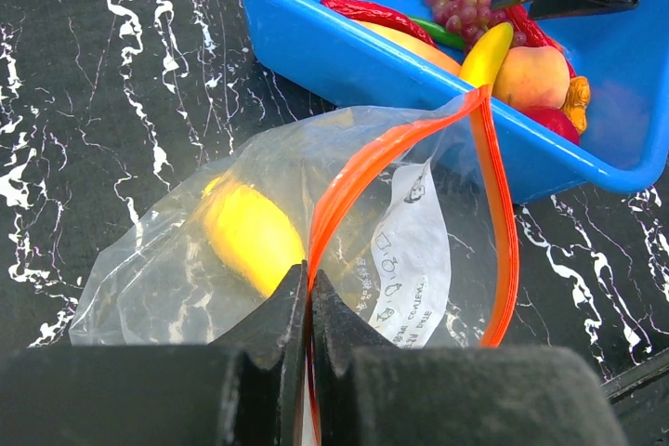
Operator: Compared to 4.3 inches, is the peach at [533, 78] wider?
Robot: No.
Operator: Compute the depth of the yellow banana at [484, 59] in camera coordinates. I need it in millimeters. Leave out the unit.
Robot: 389
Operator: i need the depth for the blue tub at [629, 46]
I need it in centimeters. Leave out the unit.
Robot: 40.7
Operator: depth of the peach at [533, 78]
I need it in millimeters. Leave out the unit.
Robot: 391
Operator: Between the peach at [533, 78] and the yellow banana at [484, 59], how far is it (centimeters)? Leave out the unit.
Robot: 5.3
